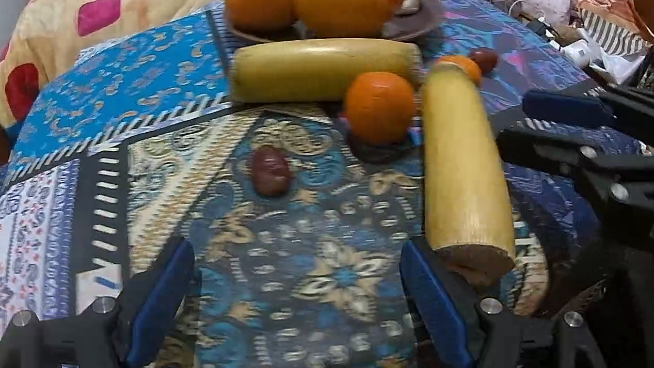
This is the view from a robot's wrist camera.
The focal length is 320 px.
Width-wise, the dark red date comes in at 0.019 m.
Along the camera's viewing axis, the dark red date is 0.145 m out.
